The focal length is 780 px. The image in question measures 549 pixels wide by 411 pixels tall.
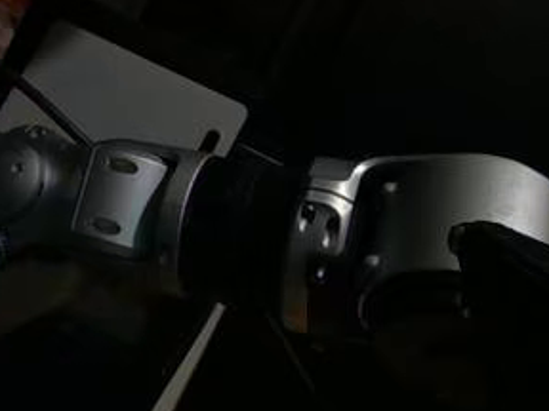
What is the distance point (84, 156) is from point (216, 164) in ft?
0.200

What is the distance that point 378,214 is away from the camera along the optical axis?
267 mm

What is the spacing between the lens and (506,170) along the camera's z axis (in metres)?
0.256

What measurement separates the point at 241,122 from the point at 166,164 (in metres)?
0.680

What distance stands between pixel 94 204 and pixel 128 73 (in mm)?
700

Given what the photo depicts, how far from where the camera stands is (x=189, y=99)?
97.9 centimetres

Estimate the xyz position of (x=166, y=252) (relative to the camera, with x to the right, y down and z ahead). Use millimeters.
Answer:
(-41, 18, 296)

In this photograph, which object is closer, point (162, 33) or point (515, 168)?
point (515, 168)

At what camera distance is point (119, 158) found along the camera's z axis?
312 mm

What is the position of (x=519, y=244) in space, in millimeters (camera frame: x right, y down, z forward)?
(30, 5, 101)

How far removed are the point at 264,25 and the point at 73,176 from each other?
2.375 ft

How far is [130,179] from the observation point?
307 mm

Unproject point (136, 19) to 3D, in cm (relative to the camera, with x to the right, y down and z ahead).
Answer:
(-18.1, -24.8, 99.3)

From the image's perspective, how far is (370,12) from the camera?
3.252 feet

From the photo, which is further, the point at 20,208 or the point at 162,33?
the point at 162,33

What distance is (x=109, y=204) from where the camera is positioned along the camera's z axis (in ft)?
1.004

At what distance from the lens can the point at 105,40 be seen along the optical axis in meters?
0.981

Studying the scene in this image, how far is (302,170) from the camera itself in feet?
0.965

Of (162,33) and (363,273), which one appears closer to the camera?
(363,273)

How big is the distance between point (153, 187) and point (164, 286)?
0.131 feet

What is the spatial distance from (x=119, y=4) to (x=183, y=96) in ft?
0.522
